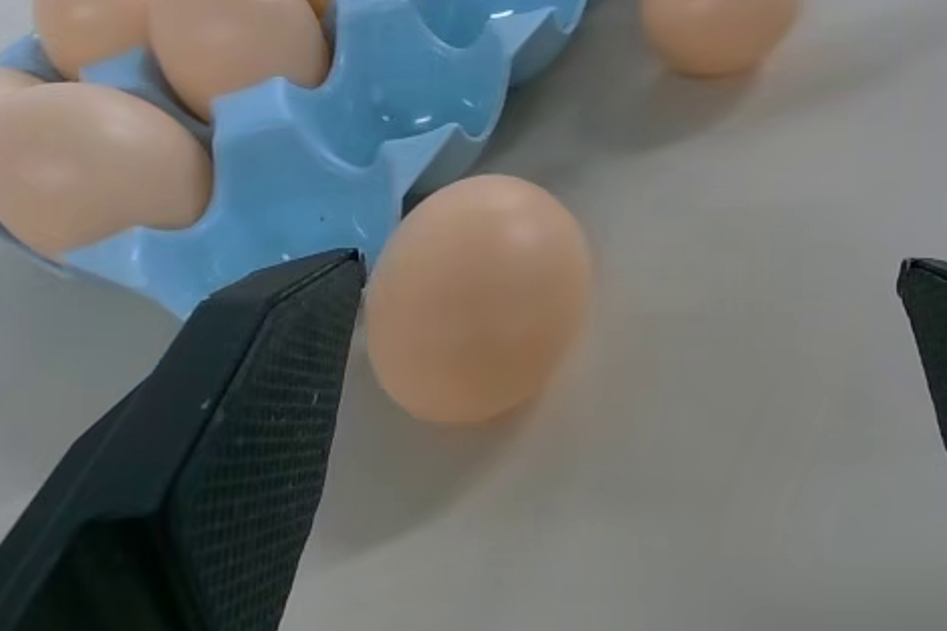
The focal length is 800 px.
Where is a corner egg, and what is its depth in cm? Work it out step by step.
Pixel: (230, 25)
Opposite edges: (154, 51), (306, 2)
Size in pixels = √((306 - 154)² + (51 - 2)²) = 160 px
Actual size ≈ 3.8 cm
Distance from the camera = focal length × actual size / size in pixels = 800 × 3.8 / 160 = 19.0 cm
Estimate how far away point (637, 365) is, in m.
0.162
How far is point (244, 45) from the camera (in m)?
0.191
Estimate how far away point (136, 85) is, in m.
0.193
